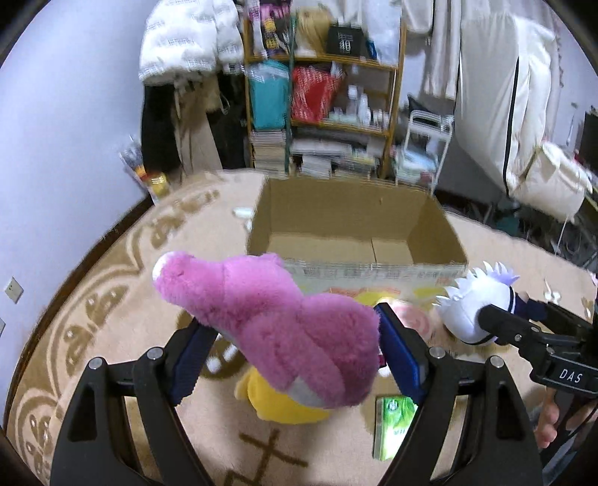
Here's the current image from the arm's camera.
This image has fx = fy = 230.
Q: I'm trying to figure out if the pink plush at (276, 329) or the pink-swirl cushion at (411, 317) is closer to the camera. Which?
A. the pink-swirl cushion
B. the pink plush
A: B
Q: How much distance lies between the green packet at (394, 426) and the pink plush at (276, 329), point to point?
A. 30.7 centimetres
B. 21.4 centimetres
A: B
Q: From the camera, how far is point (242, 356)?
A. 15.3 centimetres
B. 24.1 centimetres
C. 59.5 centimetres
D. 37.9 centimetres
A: B
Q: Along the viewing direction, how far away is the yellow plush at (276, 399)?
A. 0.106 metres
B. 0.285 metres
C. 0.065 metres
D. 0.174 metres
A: D
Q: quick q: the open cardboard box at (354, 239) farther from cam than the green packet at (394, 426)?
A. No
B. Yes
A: B
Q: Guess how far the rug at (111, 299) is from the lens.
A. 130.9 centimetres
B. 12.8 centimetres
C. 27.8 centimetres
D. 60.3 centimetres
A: C
